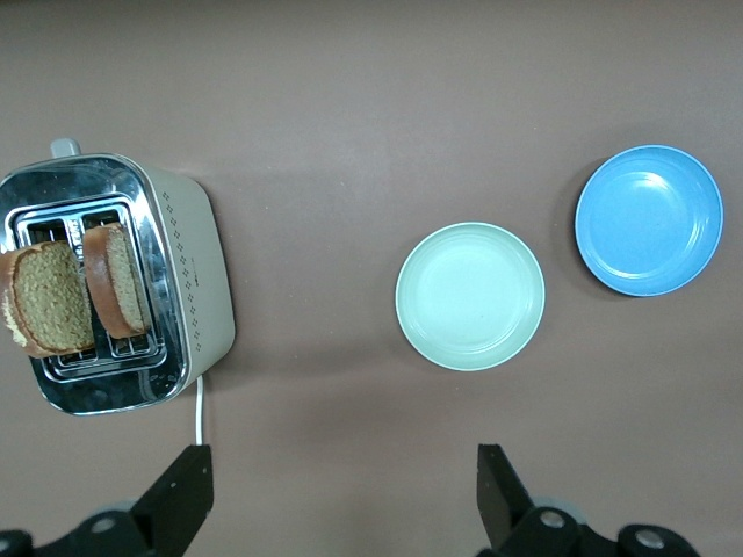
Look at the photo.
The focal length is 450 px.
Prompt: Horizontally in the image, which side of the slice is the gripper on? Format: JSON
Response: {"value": "right"}

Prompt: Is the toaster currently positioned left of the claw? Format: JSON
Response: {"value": true}

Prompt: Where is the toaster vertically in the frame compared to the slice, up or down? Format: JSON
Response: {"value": "up"}

